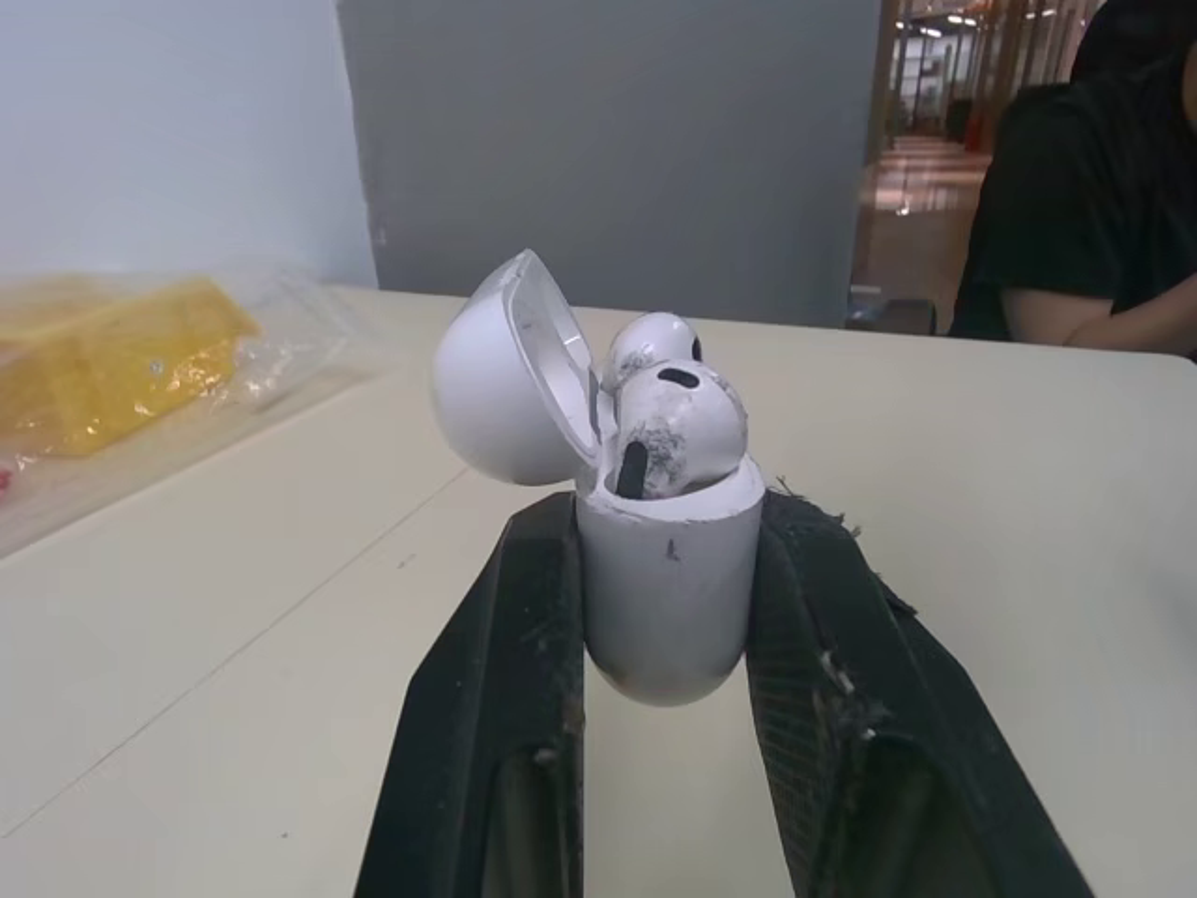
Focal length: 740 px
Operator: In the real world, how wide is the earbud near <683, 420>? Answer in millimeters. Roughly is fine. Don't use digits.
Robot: Fourteen millimetres
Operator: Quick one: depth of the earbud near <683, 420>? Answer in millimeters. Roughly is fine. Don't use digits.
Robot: Seventy-four millimetres
